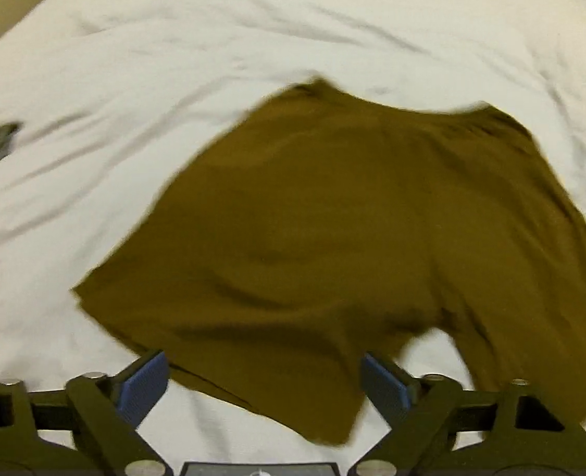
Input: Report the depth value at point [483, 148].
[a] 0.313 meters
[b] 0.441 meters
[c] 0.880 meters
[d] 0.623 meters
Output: b
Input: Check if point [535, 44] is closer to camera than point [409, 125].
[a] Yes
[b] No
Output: b
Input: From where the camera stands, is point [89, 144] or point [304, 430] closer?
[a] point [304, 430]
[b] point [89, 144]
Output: a
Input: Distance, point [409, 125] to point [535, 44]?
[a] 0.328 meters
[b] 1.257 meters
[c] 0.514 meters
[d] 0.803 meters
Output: c
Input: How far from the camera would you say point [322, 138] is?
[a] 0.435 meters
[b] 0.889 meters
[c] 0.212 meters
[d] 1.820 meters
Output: a
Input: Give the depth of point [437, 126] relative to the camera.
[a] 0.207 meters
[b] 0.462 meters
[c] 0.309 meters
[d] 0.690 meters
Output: b
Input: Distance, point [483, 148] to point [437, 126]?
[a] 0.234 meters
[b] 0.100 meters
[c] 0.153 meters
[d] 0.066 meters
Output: d
